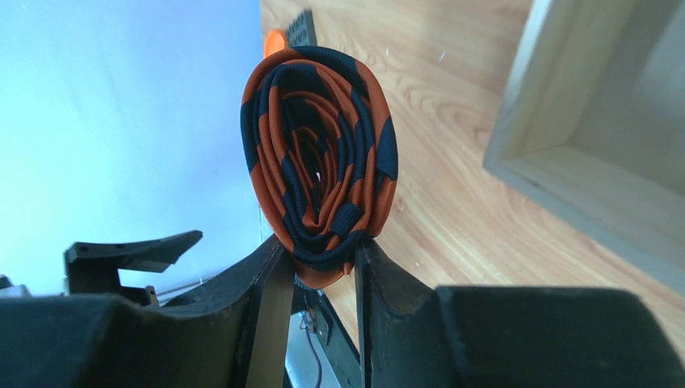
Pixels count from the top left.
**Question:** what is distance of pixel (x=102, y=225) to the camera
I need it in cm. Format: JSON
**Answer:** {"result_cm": 71.6}

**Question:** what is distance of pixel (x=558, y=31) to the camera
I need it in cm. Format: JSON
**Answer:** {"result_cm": 12.3}

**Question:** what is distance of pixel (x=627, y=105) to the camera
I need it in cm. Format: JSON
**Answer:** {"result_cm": 14.5}

